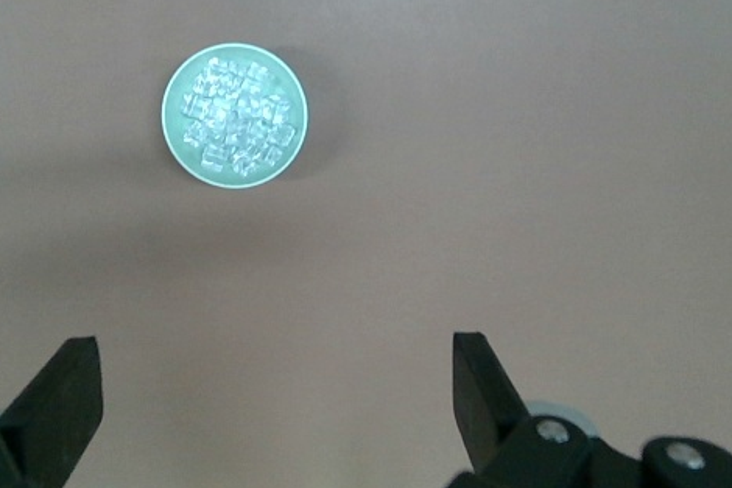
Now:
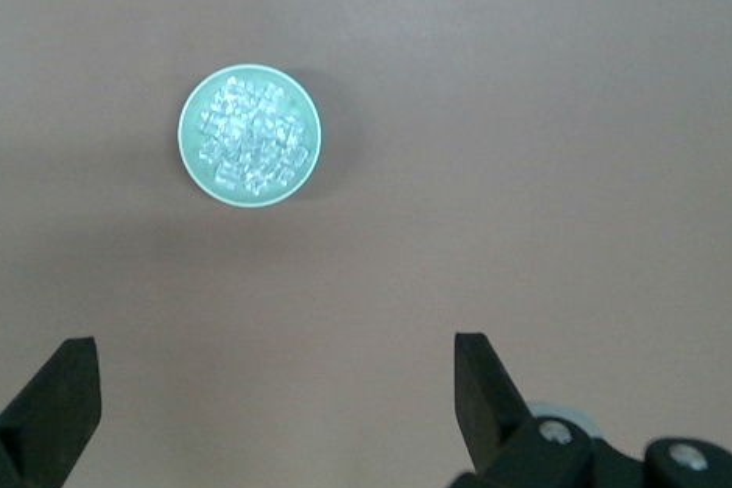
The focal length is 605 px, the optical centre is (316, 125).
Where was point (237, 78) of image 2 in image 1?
[219, 58]
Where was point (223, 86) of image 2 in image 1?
[205, 67]
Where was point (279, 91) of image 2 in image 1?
[262, 69]
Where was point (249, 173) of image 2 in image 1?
[236, 155]
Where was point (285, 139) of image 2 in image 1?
[271, 118]
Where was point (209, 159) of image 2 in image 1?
[194, 142]
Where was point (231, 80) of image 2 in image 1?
[213, 60]
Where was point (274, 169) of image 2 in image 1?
[261, 149]
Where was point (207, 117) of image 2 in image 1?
[191, 100]
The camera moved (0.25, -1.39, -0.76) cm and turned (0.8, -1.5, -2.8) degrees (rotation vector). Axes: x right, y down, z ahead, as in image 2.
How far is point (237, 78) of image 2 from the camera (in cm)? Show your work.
Match in image 1: (219, 58)
Lens distortion: small
With the camera's turn undone = (219, 58) rotated by (-0.8, 1.5, 2.8) degrees = (238, 63)
Disparity in y = 63 - 78 = -15 px
Pixels from centre = 63 - 125 = -62 px
Depth = (focal length * move down - pixels from centre * move ahead) / disparity = (605 * (-1.39) - (-62) * (-0.76)) / (-15) = (-840.95 - 47.12) / (-15) = -888.07 / (-15) = 59.2 cm
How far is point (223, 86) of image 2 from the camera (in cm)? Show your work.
Match in image 1: (205, 67)
Lens distortion: small
With the camera's turn undone = (205, 67) rotated by (-0.8, 1.5, 2.8) degrees = (224, 71)
Disparity in y = 71 - 86 = -15 px
Pixels from centre = 71 - 125 = -54 px
Depth = (focal length * move down - pixels from centre * move ahead) / disparity = (605 * (-1.39) - (-54) * (-0.76)) / (-15) = (-840.95 - 41.04) / (-15) = -881.99 / (-15) = 58.8 cm
